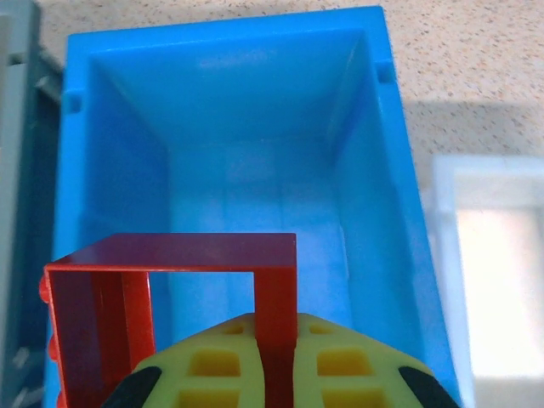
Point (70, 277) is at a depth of 82 millimeters.
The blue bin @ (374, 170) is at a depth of 161 millimeters.
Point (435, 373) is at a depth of 121 millimeters.
